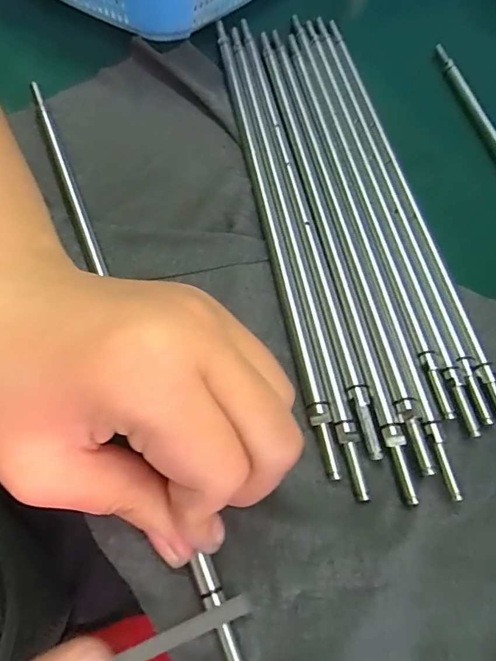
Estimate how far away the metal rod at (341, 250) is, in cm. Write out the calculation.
Opposite edges: (267, 56), (416, 506)
Actual size: about 22.5 cm
Size in the image = sqrt((416 - 267)^2 + (506 - 56)^2) = 474 px
Focal length: about 450 px
Distance from the camera = focal length * actual size / size in the image = 450 * 22.5 / 474 = 21.4 cm
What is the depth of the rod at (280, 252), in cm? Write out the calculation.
Opposite edges: (220, 22), (335, 481)
Actual size: about 22.6 cm
Size in the image = sqrt((335 - 220)^2 + (481 - 22)^2) = 473 px
Distance from the camera = focal length * actual size / size in the image = 450 * 22.6 / 473 = 21.5 cm
